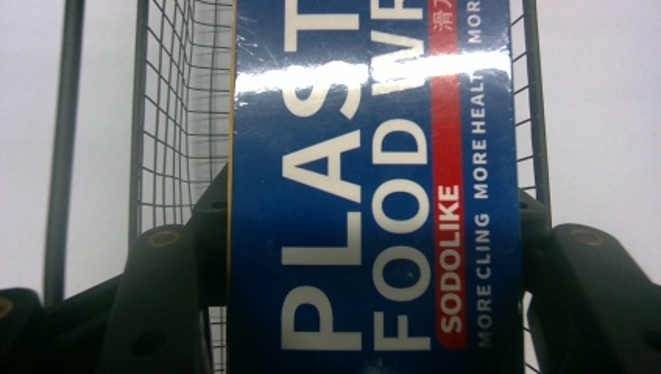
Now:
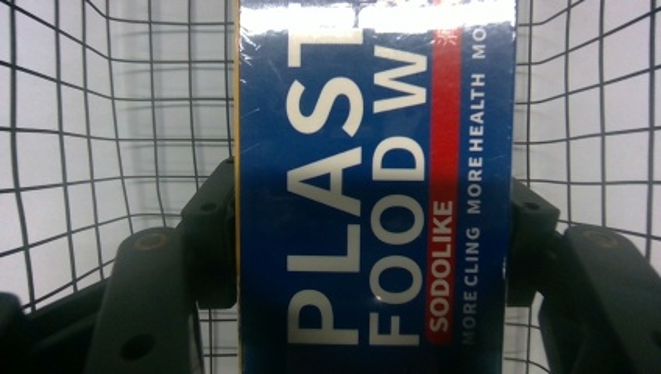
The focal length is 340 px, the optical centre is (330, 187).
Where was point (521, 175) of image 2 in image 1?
hidden
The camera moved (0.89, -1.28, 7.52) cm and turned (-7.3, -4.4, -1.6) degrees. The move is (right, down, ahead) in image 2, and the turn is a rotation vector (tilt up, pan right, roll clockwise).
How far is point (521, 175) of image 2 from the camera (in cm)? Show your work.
Match in image 1: hidden, so can't triangulate
Depth by eye ≈ 11.8 cm
